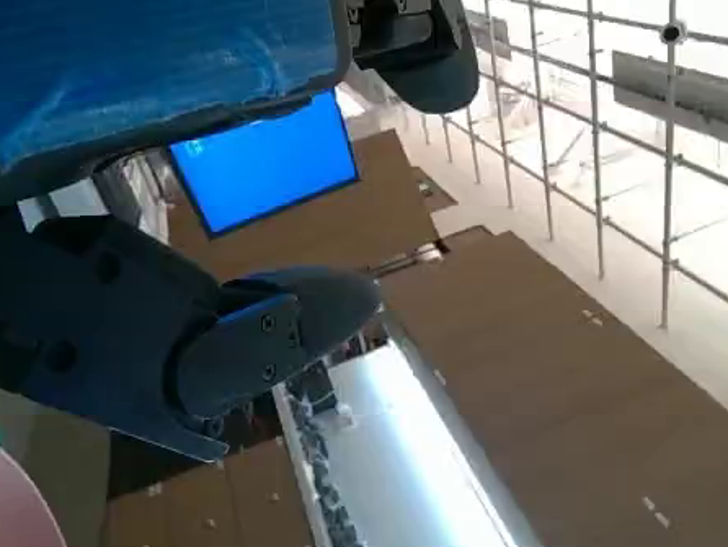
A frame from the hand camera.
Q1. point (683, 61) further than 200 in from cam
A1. No.

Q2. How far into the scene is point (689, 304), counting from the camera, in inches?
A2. Depth: 137.6 in.

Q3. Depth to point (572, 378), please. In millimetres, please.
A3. Maybe 2932 mm.

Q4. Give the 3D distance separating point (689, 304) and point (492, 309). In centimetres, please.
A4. Best guess: 108.3 cm.

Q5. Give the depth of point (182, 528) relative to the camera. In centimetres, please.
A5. Roughly 250.4 cm.

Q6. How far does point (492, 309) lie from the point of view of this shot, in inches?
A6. It's 136.0 in away.

